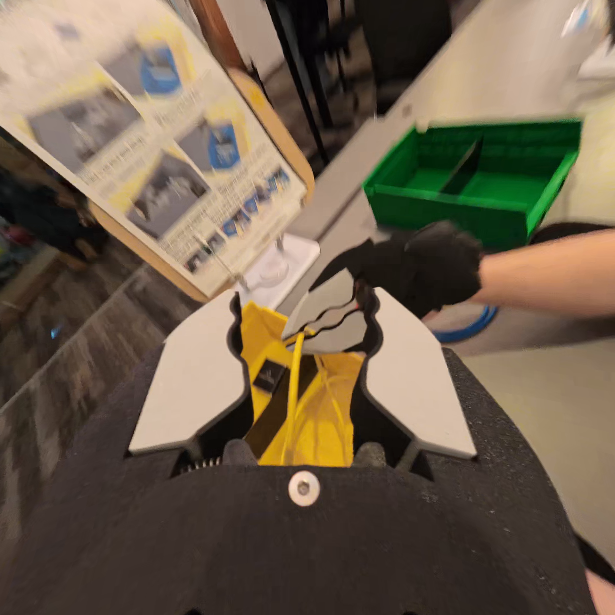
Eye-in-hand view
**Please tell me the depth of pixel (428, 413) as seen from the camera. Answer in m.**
0.068 meters

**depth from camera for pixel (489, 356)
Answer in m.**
0.369 meters

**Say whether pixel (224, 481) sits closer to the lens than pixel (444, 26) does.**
Yes

